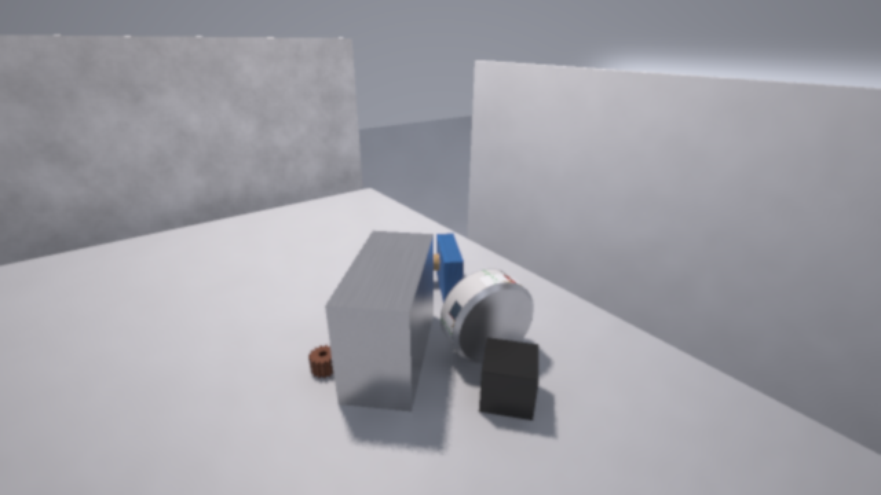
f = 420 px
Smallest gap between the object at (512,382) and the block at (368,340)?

~5.4 centimeters

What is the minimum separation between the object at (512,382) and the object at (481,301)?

~1.0 centimeters

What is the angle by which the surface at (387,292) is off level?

~0°

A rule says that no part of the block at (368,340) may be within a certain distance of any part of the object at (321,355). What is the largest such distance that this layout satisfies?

~1.2 centimeters

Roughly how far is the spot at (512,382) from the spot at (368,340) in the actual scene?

~11.6 centimeters

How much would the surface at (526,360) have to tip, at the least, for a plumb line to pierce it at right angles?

~0°

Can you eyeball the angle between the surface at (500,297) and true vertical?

~1°

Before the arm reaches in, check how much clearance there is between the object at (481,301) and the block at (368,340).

~1.4 centimeters

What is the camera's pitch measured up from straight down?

~64°

